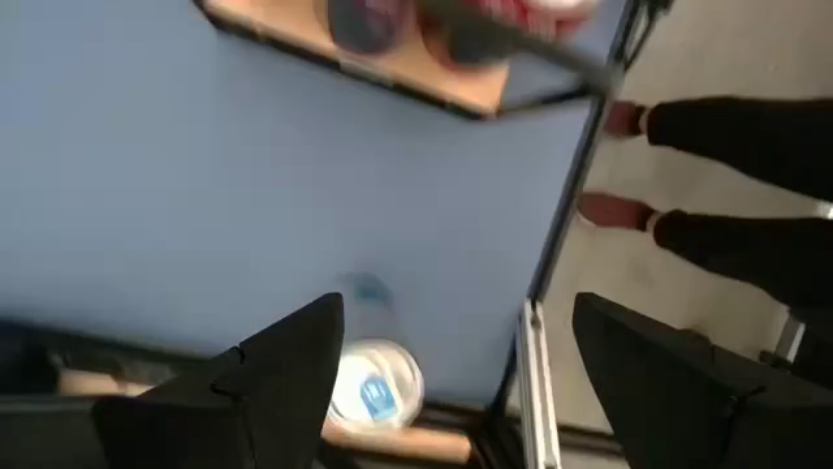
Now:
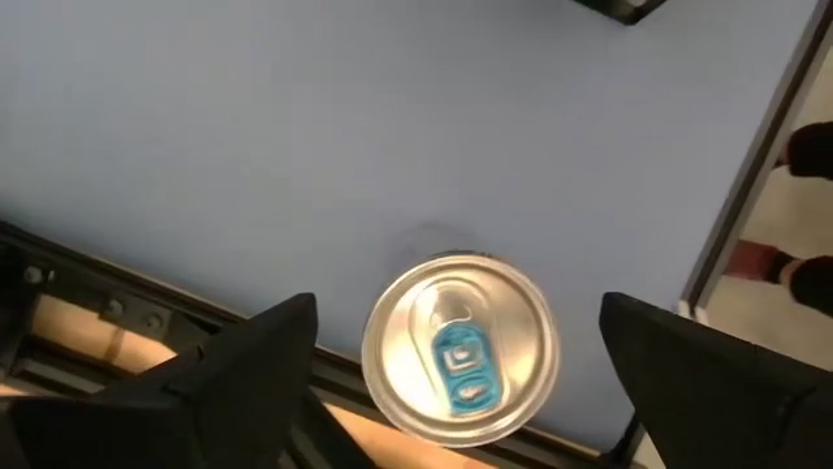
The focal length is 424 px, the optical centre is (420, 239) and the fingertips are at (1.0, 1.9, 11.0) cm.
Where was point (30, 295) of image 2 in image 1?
[54, 374]
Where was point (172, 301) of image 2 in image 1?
[167, 357]
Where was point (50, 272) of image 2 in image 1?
[66, 356]
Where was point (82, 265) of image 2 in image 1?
[92, 346]
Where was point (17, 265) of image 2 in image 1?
[41, 355]
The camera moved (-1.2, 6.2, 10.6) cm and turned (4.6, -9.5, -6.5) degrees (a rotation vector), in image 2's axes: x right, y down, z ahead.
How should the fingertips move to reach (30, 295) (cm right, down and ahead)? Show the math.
Match in image 1: (54, 374)
Lens distortion: small
Corrected for the turn = (54, 374) rotated by (-4.6, 9.5, 6.5) degrees = (143, 359)
Shift in x = 143 − 30 = 113 px
Pixels from centre = 143 − 420 = -277 px
Depth = (focal length × move right − pixels from centre × move ahead) / shift = (424 × (-1.2) − (-277) × 10.6) / 113 = (-508.8 − (-2936.2)) / 113 = 2427.4 / 113 = 21.5 cm
Right of the camera ≈ -20.1 cm
Down from the camera ≈ 2.9 cm
From the fingertips = (right, down, depth) − fingertips = (-20.1, 2.9, 21.5) − (1.0, 1.9, 11.0) = (-21.1, 1.0, 10.5) cm
If I closed now, would that point be between the fingertips? no
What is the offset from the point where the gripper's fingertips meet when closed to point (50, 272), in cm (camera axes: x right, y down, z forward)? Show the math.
Match in image 1: (66, 356)
Lens distortion: small
Corrected for the turn = (66, 356) rotated by (-4.6, 9.5, 6.5) degrees = (155, 344)
Shift in x = 155 − 50 = 105 px
Pixels from centre = 155 − 420 = -265 px
Depth = (focal length × move right − pixels from centre × move ahead) / shift = (424 × (-1.2) − (-265) × 10.6) / 105 = (-508.8 − (-2809)) / 105 = 2300.2 / 105 = 21.9 cm
Right of the camera ≈ -19.5 cm
Down from the camera ≈ 1.8 cm
From the fingertips = (right, down, depth) − fingertips = (-19.5, 1.8, 21.9) − (1.0, 1.9, 11.0) = (-20.5, -0.1, 10.9) cm
If I closed now, would that point be between the fingertips? no
